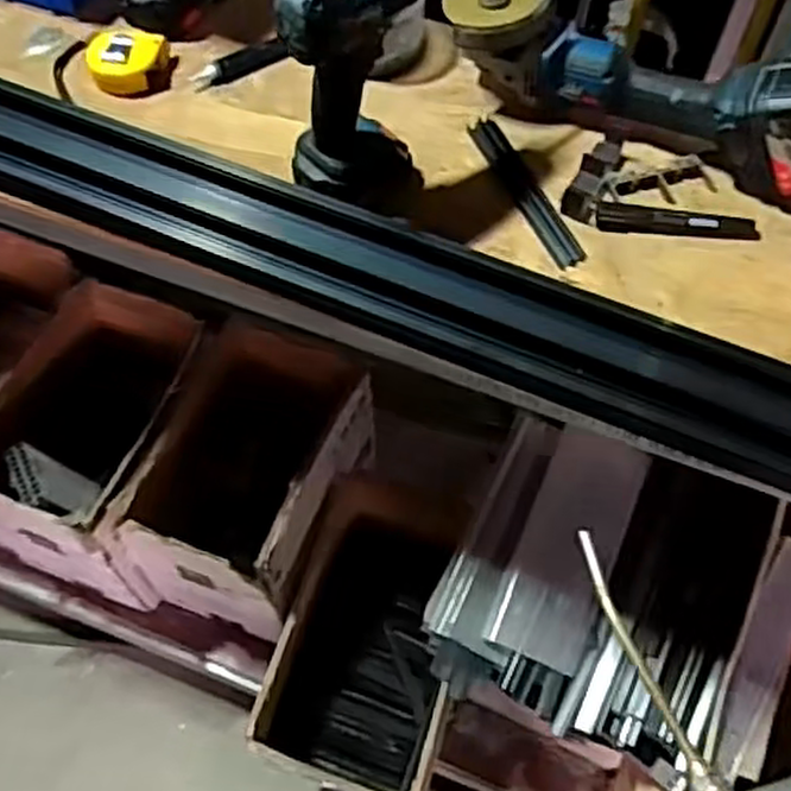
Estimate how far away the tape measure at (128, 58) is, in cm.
82.9
